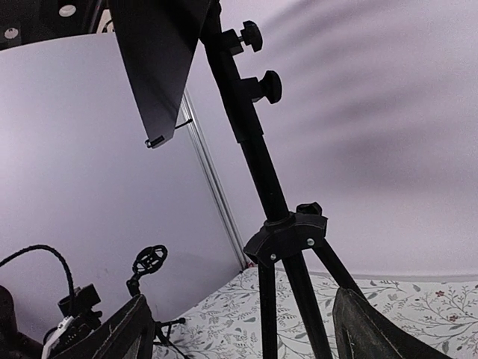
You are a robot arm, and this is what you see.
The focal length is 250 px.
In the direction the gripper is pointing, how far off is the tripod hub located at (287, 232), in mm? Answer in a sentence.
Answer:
The tripod hub located at (287, 232) lies ahead of the gripper tips, along the gripper axis, by 89 millimeters.
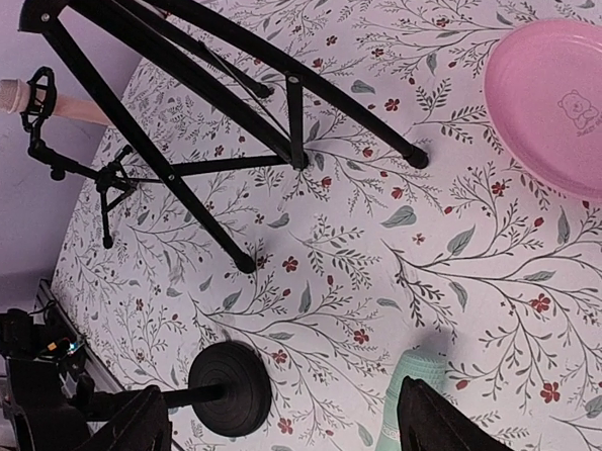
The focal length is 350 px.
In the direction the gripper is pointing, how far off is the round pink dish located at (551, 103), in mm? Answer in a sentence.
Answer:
The round pink dish located at (551, 103) lies ahead of the gripper tips, along the gripper axis, by 203 millimeters.
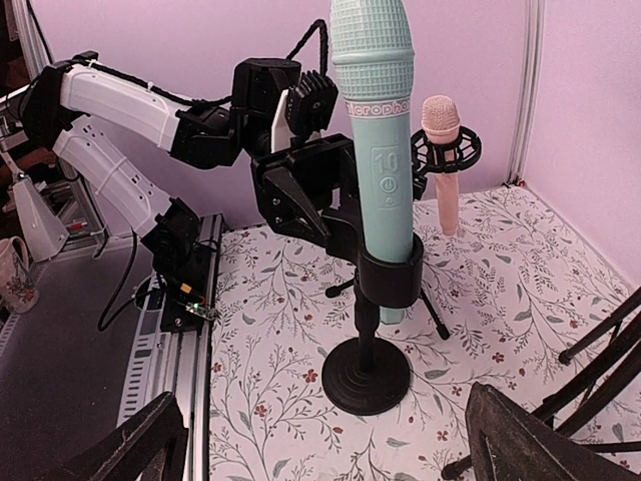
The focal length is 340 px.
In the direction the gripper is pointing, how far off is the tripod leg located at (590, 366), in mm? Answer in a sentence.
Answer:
The tripod leg located at (590, 366) lies ahead of the gripper tips, along the gripper axis, by 53 millimeters.
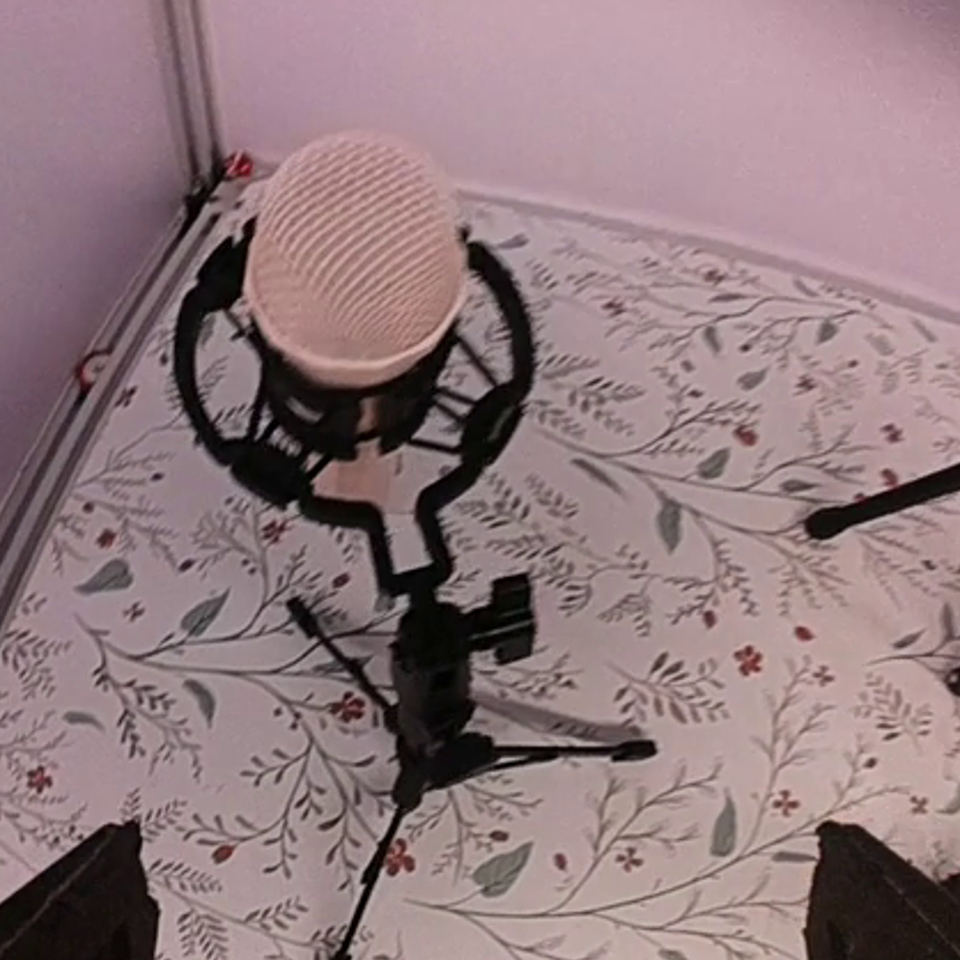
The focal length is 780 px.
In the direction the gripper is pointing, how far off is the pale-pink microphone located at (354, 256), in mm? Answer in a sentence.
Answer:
The pale-pink microphone located at (354, 256) lies ahead of the gripper tips, along the gripper axis, by 90 millimeters.
